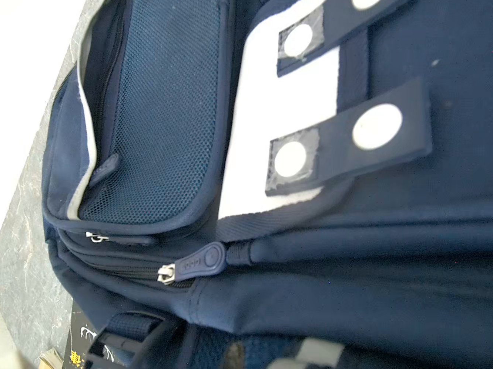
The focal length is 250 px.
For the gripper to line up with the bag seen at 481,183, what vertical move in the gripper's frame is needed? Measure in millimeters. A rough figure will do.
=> up by 61 mm
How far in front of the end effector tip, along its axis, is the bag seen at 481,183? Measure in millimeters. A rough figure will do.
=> 8 mm
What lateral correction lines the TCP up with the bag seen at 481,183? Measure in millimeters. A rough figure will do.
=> right by 72 mm
